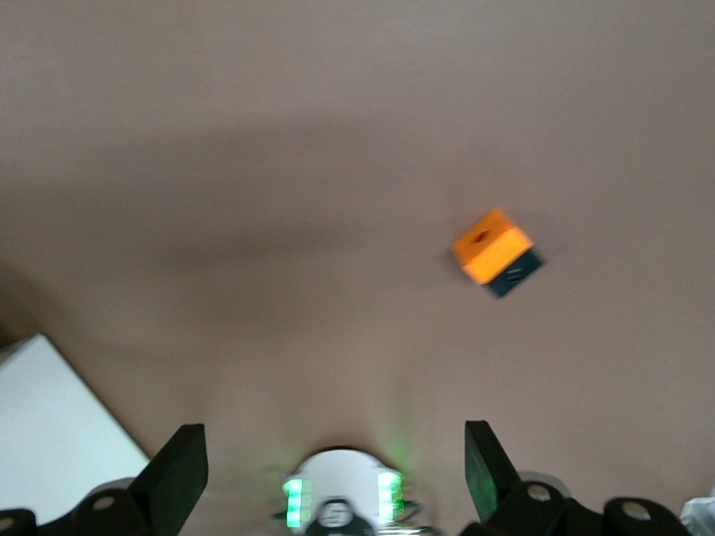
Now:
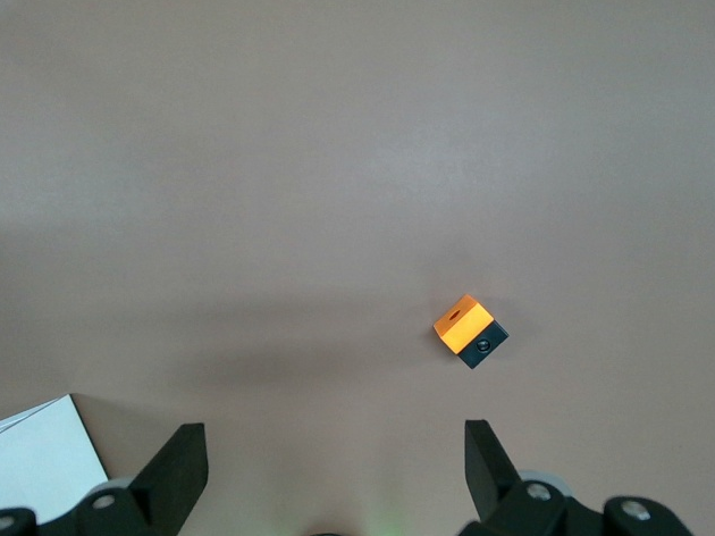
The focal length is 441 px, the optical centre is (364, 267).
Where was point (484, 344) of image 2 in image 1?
[514, 273]
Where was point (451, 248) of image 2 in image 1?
[477, 153]
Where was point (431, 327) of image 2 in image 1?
[453, 247]
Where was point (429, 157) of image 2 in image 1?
[454, 30]
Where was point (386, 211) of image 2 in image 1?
[397, 109]
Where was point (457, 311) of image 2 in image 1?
[484, 233]
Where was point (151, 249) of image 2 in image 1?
[103, 171]
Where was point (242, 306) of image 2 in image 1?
[227, 234]
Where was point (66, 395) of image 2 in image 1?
[41, 339]
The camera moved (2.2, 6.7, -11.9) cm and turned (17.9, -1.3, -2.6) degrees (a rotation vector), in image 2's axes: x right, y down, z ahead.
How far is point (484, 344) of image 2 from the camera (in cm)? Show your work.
In image 1: (514, 273)
Lens distortion: small
Corrected for the turn = (514, 273) rotated by (-17.9, 1.3, 2.6) degrees = (531, 424)
Disparity in y = 424 − 344 = 80 px
Pixels from centre = 424 − 267 = 157 px
Depth = (focal length × move down − pixels from centre × move ahead) / disparity = (441 × 6.7 − 157 × (-11.9)) / 80 = (2954.7 − (-1868.3)) / 80 = 4823 / 80 = 60.3 cm
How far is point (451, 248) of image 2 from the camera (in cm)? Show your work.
In image 1: (477, 153)
Lens distortion: small
Corrected for the turn = (477, 153) rotated by (-17.9, 1.3, 2.6) degrees = (486, 298)
Disparity in y = 298 − 248 = 50 px
Pixels from centre = 298 − 267 = 31 px
Depth = (focal length × move down − pixels from centre × move ahead) / disparity = (441 × 6.7 − 31 × (-11.9)) / 50 = (2954.7 − (-368.9)) / 50 = 3323.6 / 50 = 66.5 cm
